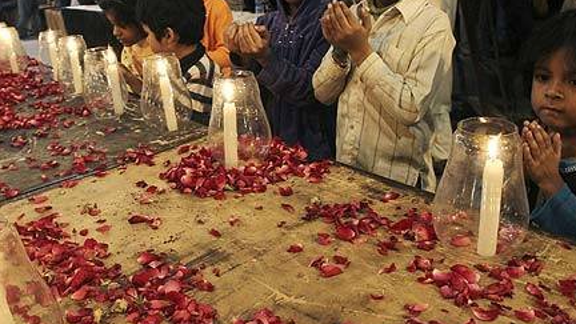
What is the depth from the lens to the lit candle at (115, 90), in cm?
206.6
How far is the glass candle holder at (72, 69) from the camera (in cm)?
236.3
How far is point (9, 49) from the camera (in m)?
2.957
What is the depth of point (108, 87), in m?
2.070
